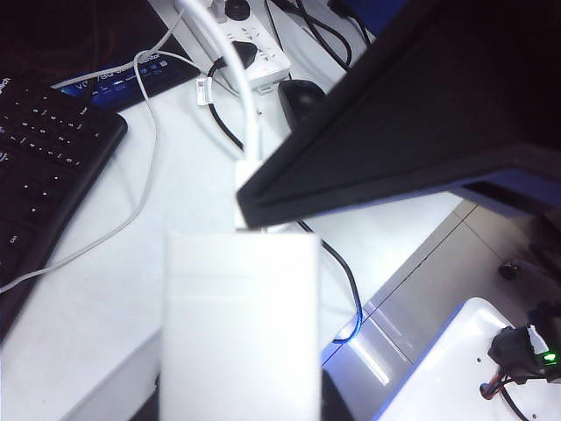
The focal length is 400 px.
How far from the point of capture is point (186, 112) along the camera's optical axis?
502mm

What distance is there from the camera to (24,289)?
1.162 feet

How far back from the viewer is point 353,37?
0.74 metres

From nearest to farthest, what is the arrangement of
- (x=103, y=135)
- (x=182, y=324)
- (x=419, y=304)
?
(x=182, y=324)
(x=103, y=135)
(x=419, y=304)

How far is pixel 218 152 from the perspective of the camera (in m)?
0.49

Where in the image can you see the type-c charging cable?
(252,133)

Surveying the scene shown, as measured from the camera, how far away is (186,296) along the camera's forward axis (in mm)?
87

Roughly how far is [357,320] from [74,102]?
399 millimetres

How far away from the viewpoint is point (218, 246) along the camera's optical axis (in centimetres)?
8.6

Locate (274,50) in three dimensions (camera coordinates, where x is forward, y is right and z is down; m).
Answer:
(0.556, -0.019, -0.224)

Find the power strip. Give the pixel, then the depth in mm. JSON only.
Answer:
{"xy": [273, 65], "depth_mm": 543}

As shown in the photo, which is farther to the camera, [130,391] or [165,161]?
[165,161]

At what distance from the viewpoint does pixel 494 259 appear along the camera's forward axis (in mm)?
1535

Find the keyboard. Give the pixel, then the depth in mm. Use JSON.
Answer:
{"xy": [44, 167], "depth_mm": 386}

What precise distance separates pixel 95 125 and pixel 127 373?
25.2 cm

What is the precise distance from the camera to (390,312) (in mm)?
1327

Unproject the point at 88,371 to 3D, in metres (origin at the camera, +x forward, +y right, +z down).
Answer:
(0.359, -0.179, 0.143)

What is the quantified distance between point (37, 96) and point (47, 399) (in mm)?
296

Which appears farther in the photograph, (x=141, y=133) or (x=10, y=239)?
(x=141, y=133)

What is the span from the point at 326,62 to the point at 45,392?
1.779ft
